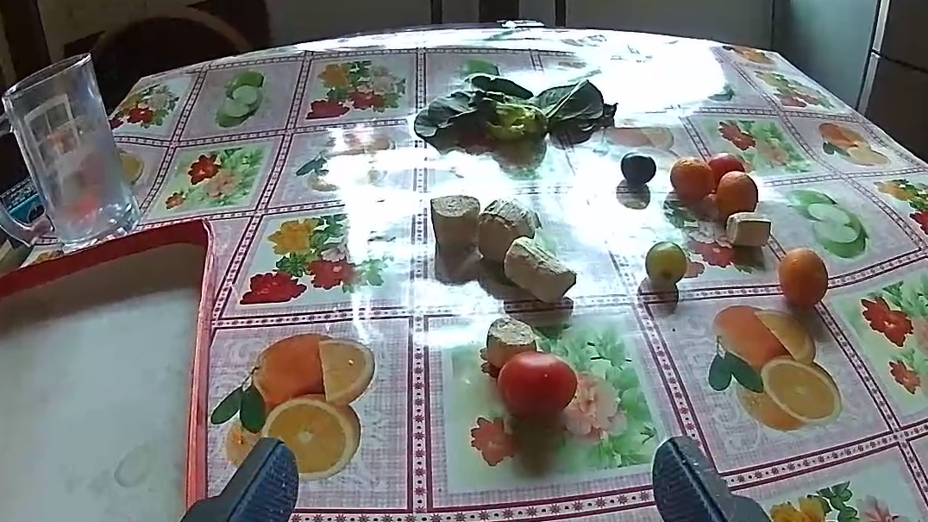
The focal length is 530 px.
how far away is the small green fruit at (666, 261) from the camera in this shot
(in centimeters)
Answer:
29.5 centimeters
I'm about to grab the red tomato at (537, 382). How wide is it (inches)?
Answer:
1.4 inches
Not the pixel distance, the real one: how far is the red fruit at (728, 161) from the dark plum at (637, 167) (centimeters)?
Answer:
7.7 centimeters
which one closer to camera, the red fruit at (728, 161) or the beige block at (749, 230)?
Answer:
the beige block
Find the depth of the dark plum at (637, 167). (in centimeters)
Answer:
38.7 centimeters
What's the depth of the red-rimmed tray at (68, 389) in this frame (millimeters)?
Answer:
244 millimeters
